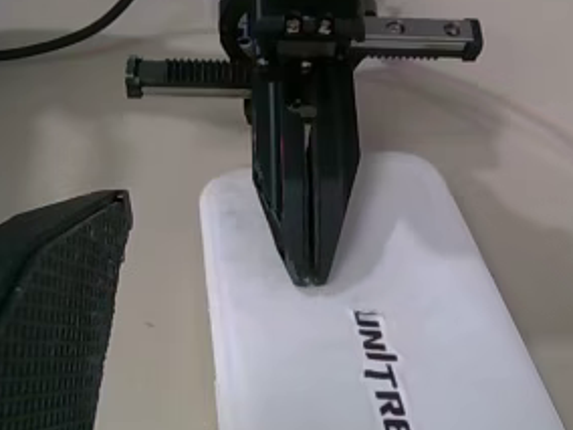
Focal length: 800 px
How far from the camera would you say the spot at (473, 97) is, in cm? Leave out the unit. 37.6
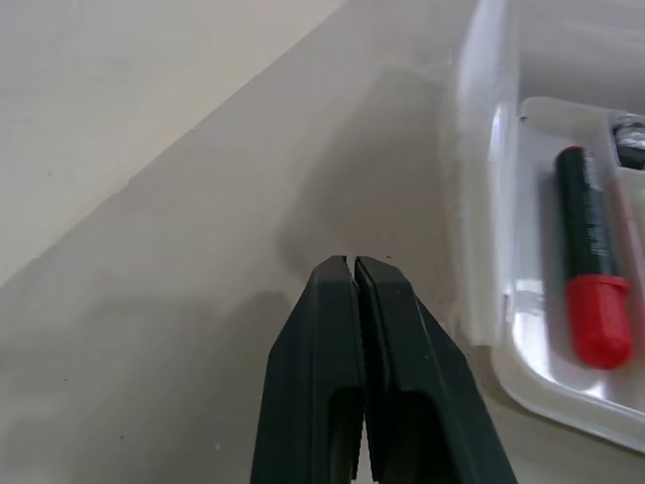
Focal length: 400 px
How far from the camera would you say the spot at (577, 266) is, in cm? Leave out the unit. 14.5
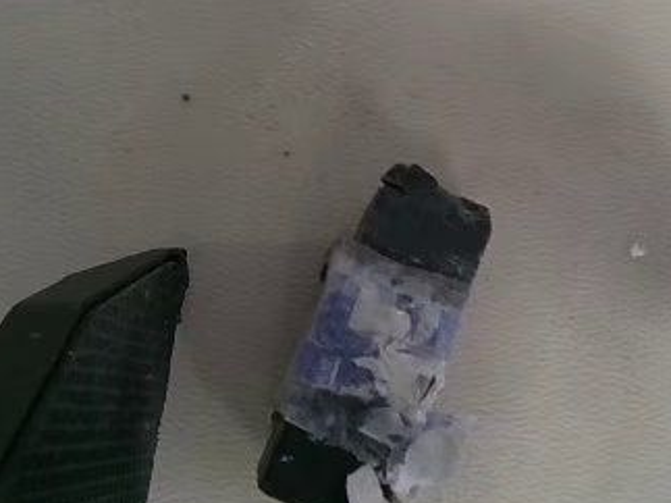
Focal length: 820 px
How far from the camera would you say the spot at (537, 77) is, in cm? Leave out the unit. 10.9
